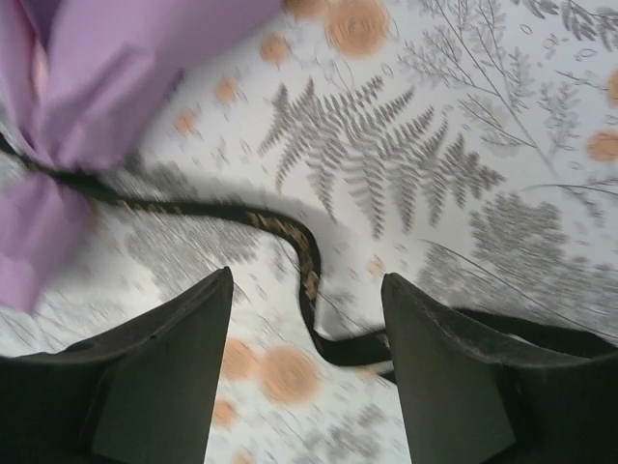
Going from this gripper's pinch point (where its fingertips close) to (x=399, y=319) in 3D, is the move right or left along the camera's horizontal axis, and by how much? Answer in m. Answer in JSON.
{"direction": "right", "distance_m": 0.030}

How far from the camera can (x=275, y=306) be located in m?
0.256

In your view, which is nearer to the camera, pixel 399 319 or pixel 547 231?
pixel 399 319

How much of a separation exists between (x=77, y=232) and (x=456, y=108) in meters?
0.255

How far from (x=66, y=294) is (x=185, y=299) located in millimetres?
216

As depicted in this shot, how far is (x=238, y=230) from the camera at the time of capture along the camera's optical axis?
258 mm

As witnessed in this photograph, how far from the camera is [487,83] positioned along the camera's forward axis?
24.1 cm

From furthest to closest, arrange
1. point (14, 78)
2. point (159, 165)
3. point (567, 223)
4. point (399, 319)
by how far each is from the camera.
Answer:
point (159, 165) → point (567, 223) → point (14, 78) → point (399, 319)

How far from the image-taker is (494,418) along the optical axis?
0.198ft

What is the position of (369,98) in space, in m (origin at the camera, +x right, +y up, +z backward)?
(0.038, 0.087, -0.248)

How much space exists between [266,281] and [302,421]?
0.321 feet

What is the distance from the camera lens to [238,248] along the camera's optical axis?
10.18 inches

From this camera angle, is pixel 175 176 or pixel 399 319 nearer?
pixel 399 319

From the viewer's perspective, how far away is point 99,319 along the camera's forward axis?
269 mm

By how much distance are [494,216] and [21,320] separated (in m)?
0.339

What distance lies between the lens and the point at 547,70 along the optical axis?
0.237 metres

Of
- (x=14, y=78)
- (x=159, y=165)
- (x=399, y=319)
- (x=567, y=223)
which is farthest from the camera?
(x=159, y=165)

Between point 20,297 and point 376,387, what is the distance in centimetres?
22.3

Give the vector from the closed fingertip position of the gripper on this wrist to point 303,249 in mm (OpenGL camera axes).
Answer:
(-3, 7, -96)

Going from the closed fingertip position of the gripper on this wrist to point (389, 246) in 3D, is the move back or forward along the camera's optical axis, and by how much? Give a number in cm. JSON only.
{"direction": "forward", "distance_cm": 9.9}

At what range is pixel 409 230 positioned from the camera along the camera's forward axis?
0.247m

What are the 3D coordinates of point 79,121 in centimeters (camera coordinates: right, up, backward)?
(-13.1, 6.2, -21.3)

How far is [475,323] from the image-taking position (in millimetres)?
92

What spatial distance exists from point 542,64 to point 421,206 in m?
0.116

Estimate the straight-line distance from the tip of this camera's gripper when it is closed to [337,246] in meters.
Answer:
0.104

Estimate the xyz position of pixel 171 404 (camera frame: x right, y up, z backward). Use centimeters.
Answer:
(-3.2, -3.9, -8.5)
